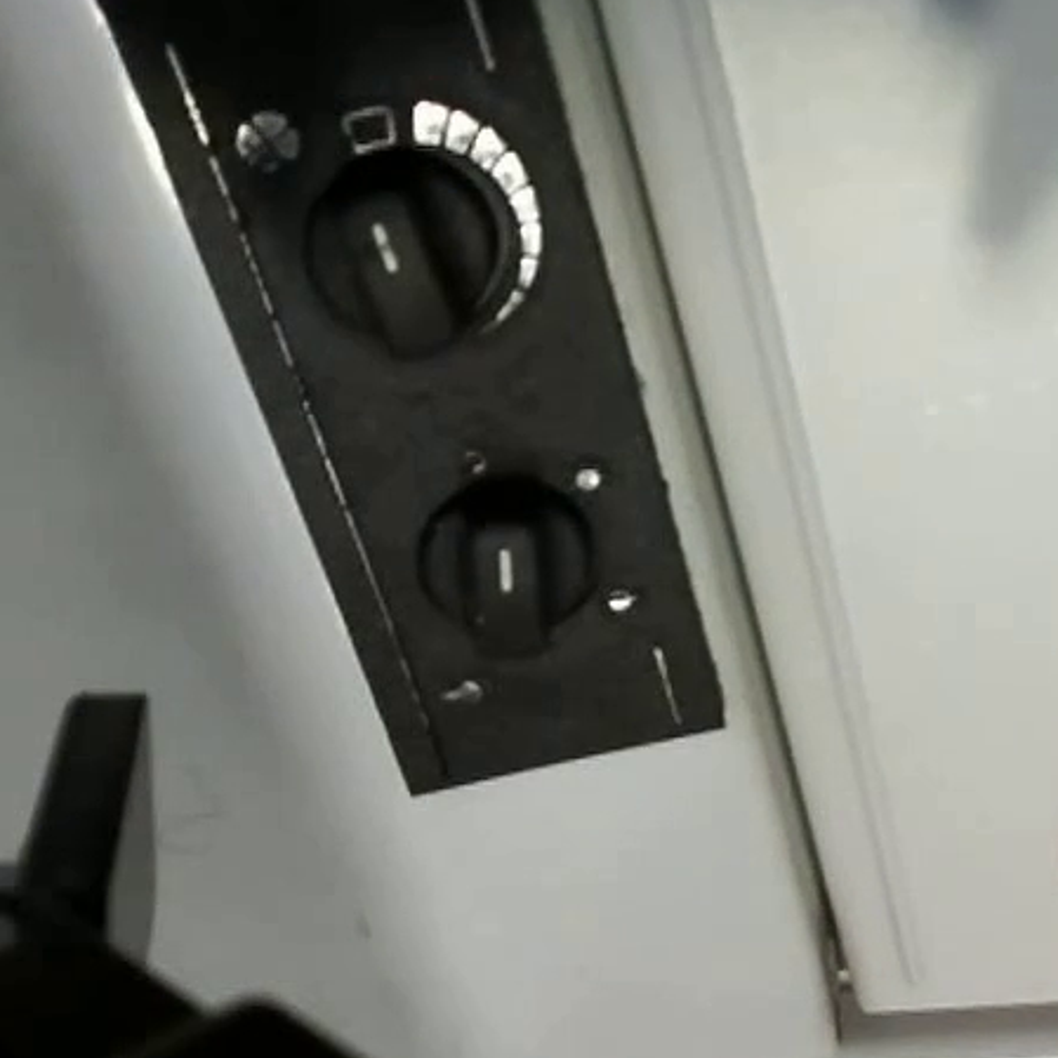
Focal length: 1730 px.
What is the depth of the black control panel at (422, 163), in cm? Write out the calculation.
Actual span ≈ 5.0 cm
Opposite edges: (201, 251), (567, 106)
Span in pixels = √((567 − 201)² + (251 − 106)²) = 394 px
Depth = focal length × actual span / span in pixels = 1730 × 5.0 / 394 = 22.0 cm
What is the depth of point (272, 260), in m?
0.227
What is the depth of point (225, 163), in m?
0.221
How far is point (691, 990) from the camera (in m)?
0.292
